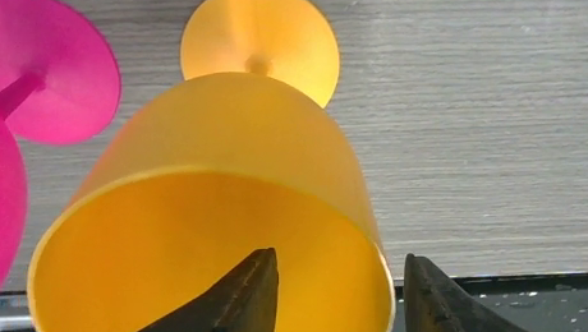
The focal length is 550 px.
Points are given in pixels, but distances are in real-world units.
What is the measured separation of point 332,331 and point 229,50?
0.155 meters

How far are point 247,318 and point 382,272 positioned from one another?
39 millimetres

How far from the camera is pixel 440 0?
252 mm

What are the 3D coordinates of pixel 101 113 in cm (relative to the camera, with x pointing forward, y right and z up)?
(28.4, -9.4, 2.6)

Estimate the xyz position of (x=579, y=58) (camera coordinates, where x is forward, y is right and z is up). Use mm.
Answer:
(262, 141, 53)

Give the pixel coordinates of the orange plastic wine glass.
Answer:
[228, 170]

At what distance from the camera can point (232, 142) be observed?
0.118 meters

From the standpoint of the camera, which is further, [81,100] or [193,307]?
[81,100]

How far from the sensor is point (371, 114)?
280 mm

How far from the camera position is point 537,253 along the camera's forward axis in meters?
0.322

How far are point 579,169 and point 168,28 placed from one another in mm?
226

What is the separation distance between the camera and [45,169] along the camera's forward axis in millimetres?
303

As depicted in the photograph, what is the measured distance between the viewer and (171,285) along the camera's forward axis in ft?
0.563

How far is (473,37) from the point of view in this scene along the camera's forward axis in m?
0.259

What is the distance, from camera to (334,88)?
0.274 m

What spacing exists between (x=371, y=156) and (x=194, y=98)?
166 mm

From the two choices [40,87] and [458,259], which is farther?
[458,259]

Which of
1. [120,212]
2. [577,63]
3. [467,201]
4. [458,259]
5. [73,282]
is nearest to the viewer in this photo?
[73,282]
